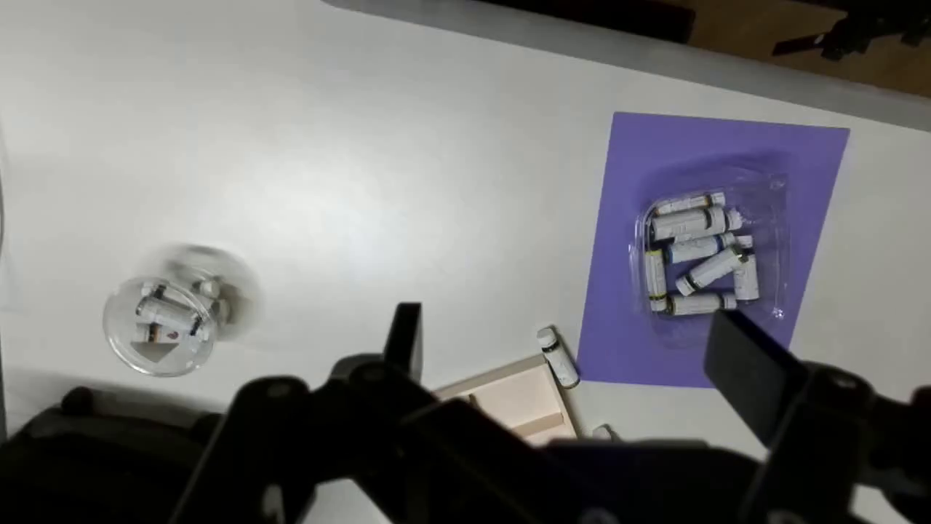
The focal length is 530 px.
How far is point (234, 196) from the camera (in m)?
0.60
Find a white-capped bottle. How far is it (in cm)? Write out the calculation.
Pixel: (554, 351)
Edges: (542, 329), (573, 387)
Size in the image = sqrt((573 - 542)^2 + (387 - 329)^2) = 66 px
Real size ≈ 8.1 cm
Depth = focal length * real size / size in the image = 530 * 8.1 / 66 = 65.0 cm
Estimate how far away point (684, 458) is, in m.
0.09
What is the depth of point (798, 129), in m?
0.59
